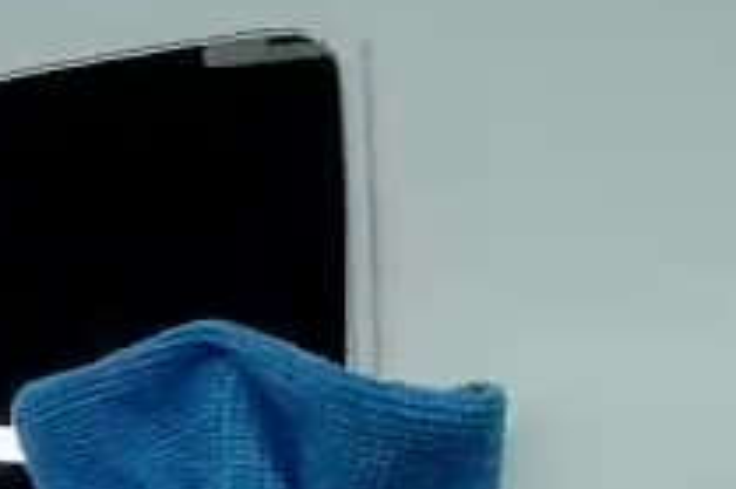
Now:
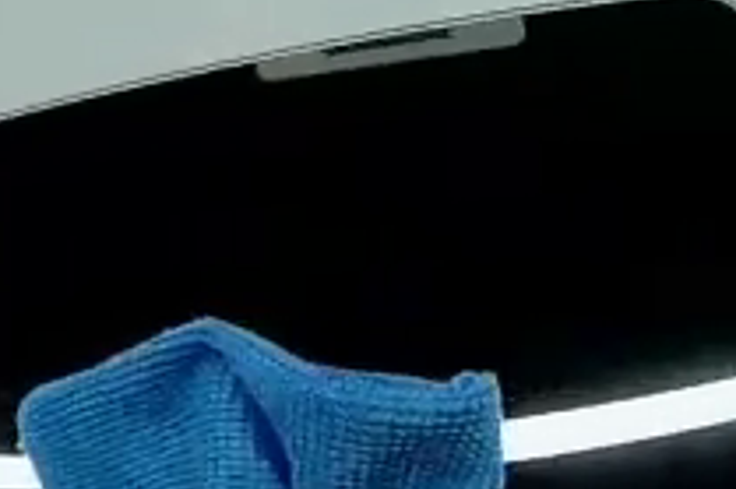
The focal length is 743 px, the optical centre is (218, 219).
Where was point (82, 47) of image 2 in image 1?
out of view
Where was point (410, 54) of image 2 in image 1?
[28, 89]
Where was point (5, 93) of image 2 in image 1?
out of view
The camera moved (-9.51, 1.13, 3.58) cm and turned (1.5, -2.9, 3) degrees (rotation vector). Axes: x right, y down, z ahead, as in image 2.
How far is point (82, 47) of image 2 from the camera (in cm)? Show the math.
Same point in image 1: out of view, so can't triangulate
Depth by eye ≈ 22.9 cm
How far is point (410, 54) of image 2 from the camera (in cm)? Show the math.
Same point in image 1: (28, 89)
Lens distortion: small
Corrected for the turn = (28, 89) rotated by (-1.5, 2.9, -3) degrees = (62, 119)
Disparity in x = 62 - 410 = -348 px
Pixels from centre = 62 - 218 = -156 px
Depth = (focal length · move right - pixels from centre · move ahead) / disparity = (743 · (-9.51) - (-156) · 3.58) / (-348) = (-7065.93 - (-558.48)) / (-348) = -6507.45 / (-348) = 18.7 cm
